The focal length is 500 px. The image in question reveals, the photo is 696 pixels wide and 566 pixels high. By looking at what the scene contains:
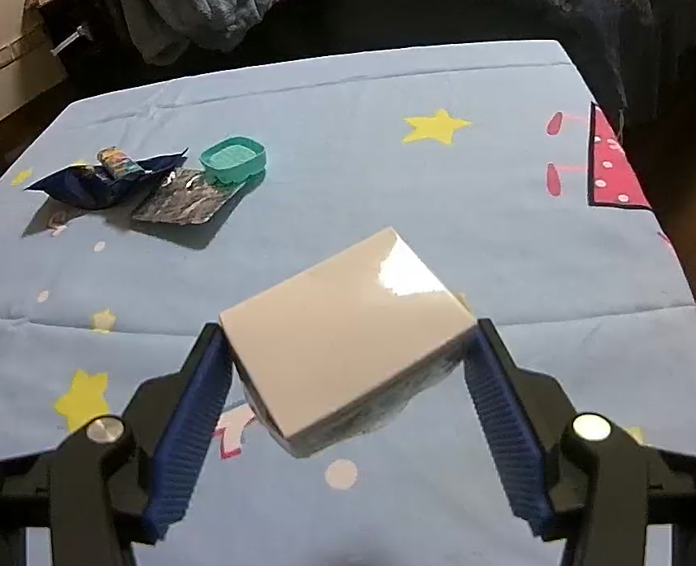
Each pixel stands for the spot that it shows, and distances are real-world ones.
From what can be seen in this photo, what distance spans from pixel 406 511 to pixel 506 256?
0.138m

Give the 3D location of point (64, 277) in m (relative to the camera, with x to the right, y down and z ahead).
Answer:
(-0.195, 0.003, 0.306)

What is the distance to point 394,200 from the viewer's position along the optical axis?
0.297 m

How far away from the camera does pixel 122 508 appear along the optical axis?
6.2cm

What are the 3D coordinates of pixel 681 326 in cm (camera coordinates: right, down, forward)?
(15.8, 2.7, 20.0)

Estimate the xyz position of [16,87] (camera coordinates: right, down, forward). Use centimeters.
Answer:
(-148.5, -80.3, 173.7)

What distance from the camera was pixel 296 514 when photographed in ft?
0.611

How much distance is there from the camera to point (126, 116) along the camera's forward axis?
45.8 centimetres

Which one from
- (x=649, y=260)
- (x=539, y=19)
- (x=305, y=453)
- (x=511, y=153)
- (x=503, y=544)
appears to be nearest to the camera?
(x=305, y=453)

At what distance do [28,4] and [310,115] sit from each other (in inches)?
78.97

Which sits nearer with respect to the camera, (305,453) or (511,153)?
(305,453)

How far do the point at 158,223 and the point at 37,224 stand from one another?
131 millimetres

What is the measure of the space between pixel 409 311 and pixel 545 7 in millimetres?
587

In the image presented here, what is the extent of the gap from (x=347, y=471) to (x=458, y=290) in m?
0.104

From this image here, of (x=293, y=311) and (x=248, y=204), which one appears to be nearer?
(x=293, y=311)

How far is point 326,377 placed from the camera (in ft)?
0.346

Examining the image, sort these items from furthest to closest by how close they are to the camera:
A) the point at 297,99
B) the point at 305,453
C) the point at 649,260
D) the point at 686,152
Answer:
the point at 686,152
the point at 297,99
the point at 649,260
the point at 305,453

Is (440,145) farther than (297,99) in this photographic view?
No

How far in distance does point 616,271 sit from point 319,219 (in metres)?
0.172

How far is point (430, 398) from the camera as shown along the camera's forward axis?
210 millimetres

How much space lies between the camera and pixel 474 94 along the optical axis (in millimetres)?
363

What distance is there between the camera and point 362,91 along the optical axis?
39.5 cm

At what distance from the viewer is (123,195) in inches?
13.61
